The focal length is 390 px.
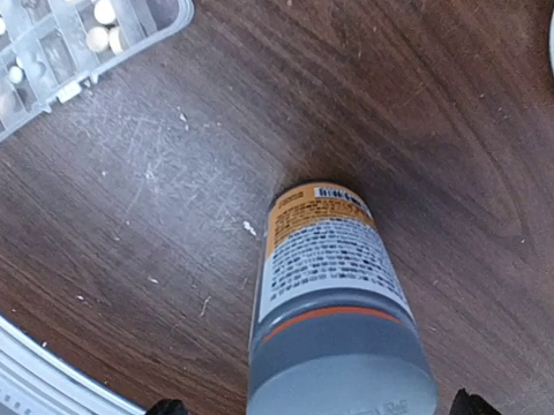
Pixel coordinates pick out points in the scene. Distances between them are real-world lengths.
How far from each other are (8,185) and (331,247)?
17.9 cm

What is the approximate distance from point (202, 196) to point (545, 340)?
255 millimetres

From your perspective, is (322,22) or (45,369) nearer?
(322,22)

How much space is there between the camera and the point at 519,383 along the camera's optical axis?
248 mm

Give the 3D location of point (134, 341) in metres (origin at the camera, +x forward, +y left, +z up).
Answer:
(0.228, 0.092, -0.084)

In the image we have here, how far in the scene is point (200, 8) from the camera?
14.6 centimetres

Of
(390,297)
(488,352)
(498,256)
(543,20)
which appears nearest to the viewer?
(390,297)

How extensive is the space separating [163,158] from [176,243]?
45 mm

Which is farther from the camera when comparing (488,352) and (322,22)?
(488,352)

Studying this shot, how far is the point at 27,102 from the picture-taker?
0.518 feet

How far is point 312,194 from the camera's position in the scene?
162 millimetres

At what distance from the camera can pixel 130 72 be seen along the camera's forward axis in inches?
6.22

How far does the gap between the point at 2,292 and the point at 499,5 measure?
329 millimetres

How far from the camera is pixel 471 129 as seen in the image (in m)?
0.16

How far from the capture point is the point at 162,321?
0.22 m

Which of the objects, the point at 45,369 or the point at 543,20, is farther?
the point at 45,369

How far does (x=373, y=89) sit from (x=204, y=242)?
0.11 metres

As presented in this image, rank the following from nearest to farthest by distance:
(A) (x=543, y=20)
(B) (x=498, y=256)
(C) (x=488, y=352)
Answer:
(A) (x=543, y=20) → (B) (x=498, y=256) → (C) (x=488, y=352)

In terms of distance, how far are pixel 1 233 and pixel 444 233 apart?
0.832 feet

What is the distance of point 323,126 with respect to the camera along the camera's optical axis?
0.17 m

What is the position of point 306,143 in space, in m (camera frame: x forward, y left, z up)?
(0.171, -0.013, 0.028)

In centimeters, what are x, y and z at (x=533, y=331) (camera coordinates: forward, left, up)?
(22.2, -17.7, -8.7)

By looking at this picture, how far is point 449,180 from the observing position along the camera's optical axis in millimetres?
176
